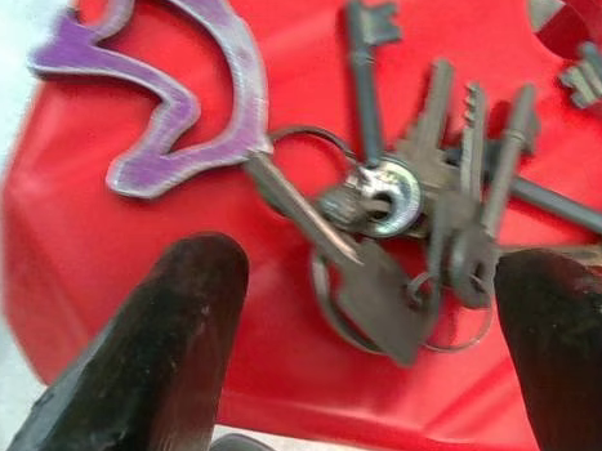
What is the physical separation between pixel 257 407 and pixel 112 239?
5.0cm

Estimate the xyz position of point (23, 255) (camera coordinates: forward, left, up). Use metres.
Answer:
(0.122, 0.063, -0.007)

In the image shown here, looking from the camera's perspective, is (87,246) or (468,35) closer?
(87,246)

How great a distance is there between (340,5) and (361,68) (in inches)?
0.84

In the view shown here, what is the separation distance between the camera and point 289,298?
0.120 metres

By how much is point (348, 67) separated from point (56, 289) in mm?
89

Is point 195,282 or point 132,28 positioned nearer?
point 195,282

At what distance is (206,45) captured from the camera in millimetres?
130

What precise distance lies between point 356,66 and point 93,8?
0.208ft

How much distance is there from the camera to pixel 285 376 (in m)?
0.116

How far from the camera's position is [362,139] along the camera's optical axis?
0.125m

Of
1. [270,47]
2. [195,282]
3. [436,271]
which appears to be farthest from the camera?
[270,47]

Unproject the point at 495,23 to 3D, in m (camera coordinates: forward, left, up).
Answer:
(0.144, -0.055, 0.056)

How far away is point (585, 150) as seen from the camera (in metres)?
0.138

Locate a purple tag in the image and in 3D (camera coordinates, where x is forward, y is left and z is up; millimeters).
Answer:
(174, 65), at (129, 30, 38)

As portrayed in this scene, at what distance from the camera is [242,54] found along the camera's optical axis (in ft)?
0.419

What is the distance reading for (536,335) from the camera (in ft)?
0.253

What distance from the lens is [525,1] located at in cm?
14.8
